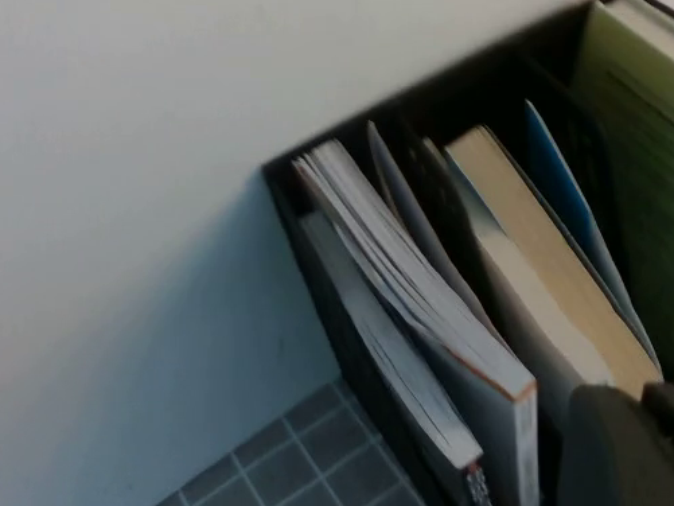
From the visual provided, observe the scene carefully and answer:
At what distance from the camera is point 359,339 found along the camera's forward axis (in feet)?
1.393

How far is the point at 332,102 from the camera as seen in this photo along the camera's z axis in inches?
17.81

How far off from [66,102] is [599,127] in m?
0.282

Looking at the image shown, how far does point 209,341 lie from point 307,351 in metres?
0.103

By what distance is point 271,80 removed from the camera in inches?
16.39

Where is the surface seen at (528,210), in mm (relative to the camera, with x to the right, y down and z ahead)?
(101, -22, 433)

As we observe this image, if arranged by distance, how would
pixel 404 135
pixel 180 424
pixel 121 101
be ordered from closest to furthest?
1. pixel 121 101
2. pixel 404 135
3. pixel 180 424

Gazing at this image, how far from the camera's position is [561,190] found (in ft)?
1.486

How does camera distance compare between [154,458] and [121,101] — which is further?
[154,458]

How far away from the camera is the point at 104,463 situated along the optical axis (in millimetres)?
566

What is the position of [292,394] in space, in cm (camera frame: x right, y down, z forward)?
(-3.5, 11.3, 64.9)

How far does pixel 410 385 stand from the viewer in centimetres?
38.3

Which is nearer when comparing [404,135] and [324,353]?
[404,135]

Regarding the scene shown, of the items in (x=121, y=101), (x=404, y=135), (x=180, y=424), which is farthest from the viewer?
(x=180, y=424)

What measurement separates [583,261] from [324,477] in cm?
32.3

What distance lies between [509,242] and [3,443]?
32.3 centimetres

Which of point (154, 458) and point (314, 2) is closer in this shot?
point (314, 2)

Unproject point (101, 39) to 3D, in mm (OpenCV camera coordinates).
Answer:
(-102, -93, 349)

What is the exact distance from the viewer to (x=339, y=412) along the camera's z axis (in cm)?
68.3

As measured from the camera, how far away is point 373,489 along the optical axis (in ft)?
2.094

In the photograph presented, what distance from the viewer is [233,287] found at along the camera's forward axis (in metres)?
0.515

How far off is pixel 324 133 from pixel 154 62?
123mm

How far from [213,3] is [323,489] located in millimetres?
412
